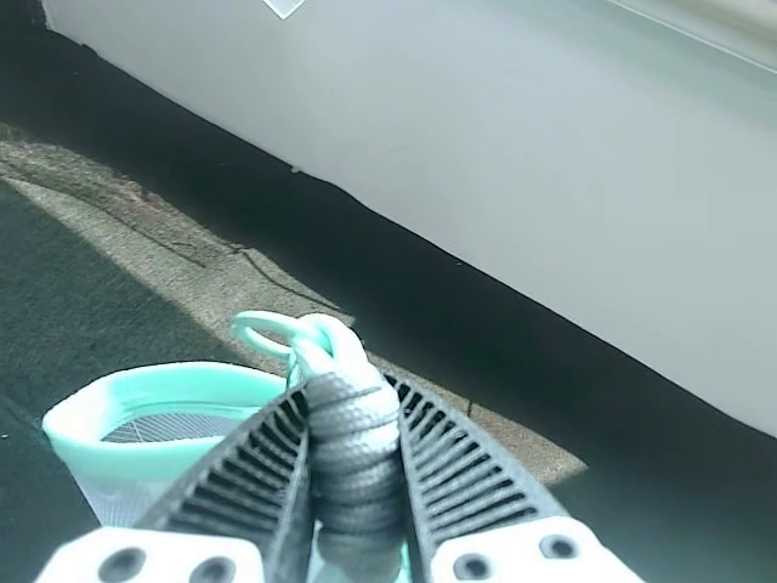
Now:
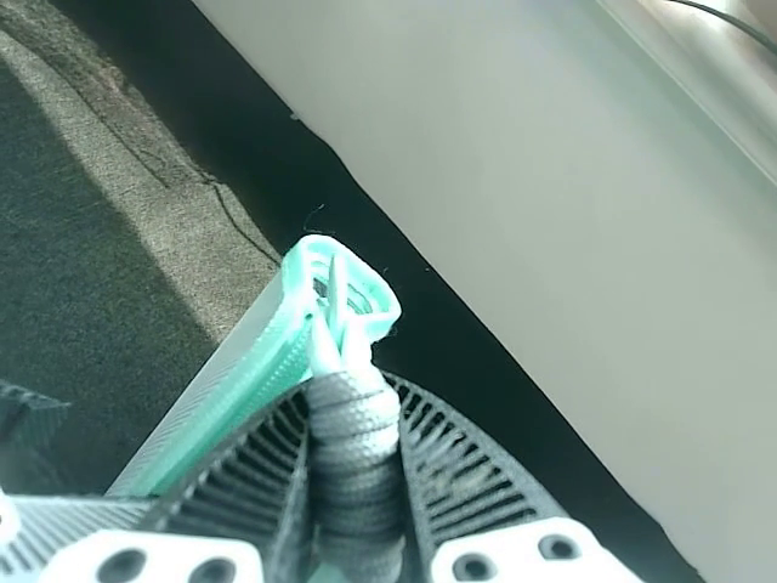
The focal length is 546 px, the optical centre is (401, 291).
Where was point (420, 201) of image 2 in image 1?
[428, 202]
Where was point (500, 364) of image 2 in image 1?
[556, 328]
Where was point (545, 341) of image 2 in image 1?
[589, 291]
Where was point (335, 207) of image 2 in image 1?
[355, 235]
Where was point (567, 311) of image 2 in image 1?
[598, 254]
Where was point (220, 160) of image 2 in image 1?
[242, 229]
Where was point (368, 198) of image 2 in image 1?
[382, 218]
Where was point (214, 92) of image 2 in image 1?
[220, 174]
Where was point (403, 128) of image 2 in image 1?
[389, 142]
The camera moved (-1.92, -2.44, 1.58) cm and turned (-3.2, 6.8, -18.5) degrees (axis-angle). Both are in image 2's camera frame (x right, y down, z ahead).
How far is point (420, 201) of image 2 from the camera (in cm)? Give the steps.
In image 1: (428, 202)
Lens distortion: small
With the camera's turn undone = (428, 202) rotated by (3.2, -6.8, 18.5) degrees = (396, 174)
Parallax in y = 174 − 201 = -27 px
Pixels from centre = 174 − 291 = -117 px
Depth = (focal length × move down − pixels from centre × move ahead) / parallax = (546 × (-2.44) − (-117) × 1.58) / (-27) = (-1332.24 − (-184.86)) / (-27) = -1147.38 / (-27) = 42.5 cm
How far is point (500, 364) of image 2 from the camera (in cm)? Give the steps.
In image 1: (556, 328)
Lens distortion: small
With the camera's turn undone = (556, 328) rotated by (3.2, -6.8, 18.5) degrees = (474, 333)
Parallax in y = 333 − 364 = -31 px
Pixels from centre = 333 − 291 = 42 px
Depth = (focal length × move down − pixels from centre × move ahead) / parallax = (546 × (-2.44) − 42 × 1.58) / (-31) = (-1332.24 − 66.36) / (-31) = -1398.6 / (-31) = 45.1 cm
